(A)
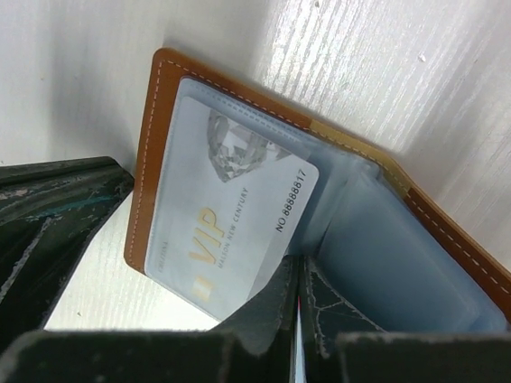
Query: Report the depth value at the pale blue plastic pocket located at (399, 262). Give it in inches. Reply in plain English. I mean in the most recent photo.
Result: Roughly 4.9 inches.
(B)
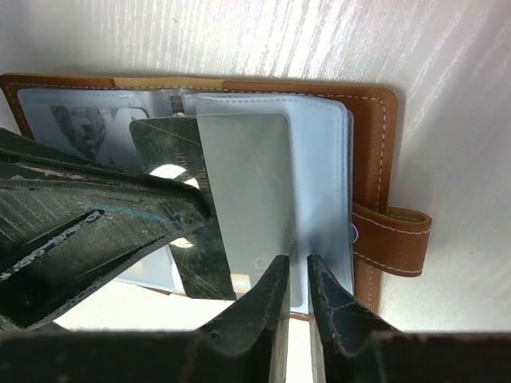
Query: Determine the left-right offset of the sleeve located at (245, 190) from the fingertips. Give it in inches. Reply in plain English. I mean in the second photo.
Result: For the sleeve located at (245, 190): 0.7 inches left.
